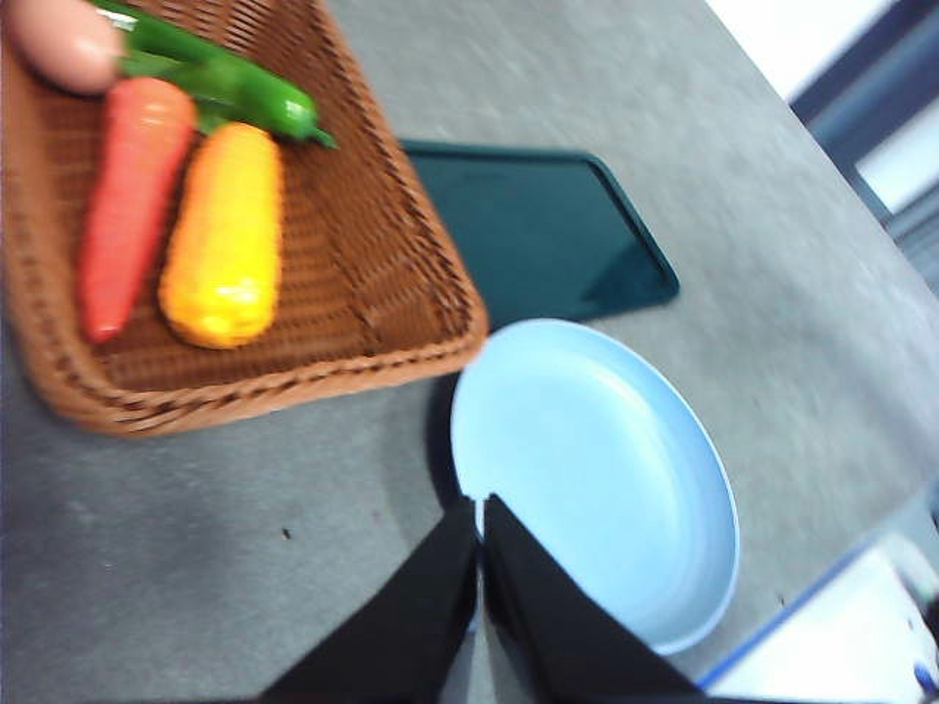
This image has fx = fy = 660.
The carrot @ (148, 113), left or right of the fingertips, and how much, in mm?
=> Left by 159 mm.
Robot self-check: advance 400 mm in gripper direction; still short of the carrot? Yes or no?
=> No.
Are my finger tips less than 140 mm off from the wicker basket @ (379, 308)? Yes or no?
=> No.
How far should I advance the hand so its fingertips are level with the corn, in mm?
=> Approx. 174 mm.
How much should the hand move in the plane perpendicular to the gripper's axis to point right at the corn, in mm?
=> Left by 112 mm, then up by 0 mm.
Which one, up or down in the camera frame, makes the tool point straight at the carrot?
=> Up.
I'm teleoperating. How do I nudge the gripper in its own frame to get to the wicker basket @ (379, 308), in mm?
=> Left by 57 mm, then down by 35 mm, then forward by 249 mm.
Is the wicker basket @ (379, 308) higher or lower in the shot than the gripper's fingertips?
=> Higher.
